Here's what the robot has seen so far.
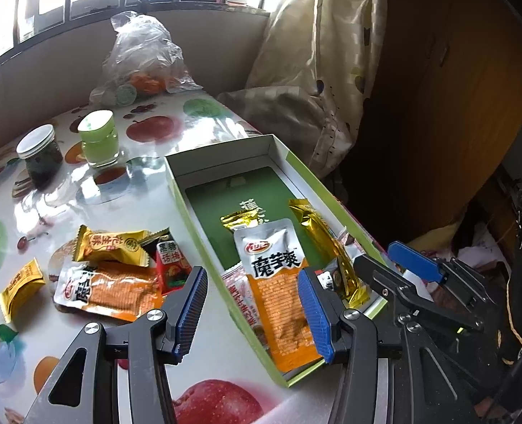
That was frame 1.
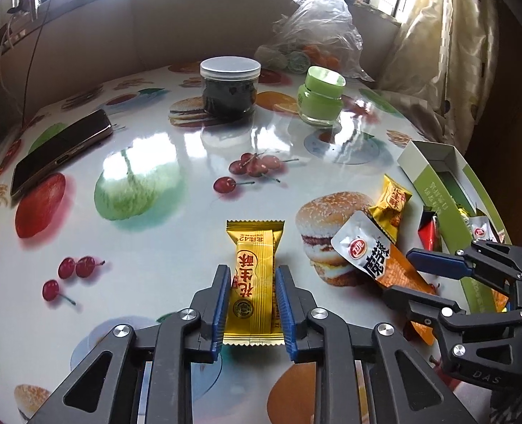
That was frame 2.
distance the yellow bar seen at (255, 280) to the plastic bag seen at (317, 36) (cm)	42.2
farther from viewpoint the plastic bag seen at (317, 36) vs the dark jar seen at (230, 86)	plastic bag
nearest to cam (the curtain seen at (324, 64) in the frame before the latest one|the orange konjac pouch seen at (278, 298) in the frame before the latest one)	orange konjac pouch
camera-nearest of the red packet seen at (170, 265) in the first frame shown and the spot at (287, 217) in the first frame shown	red packet seen at (170, 265) in the first frame shown
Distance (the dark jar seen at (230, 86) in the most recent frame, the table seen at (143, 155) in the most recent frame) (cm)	11.7
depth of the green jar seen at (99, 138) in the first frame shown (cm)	21.1
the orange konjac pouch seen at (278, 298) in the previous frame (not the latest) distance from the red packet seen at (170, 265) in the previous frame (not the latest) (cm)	9.1
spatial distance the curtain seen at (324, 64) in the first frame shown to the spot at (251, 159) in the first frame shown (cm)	40.3
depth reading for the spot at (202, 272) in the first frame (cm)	11.0
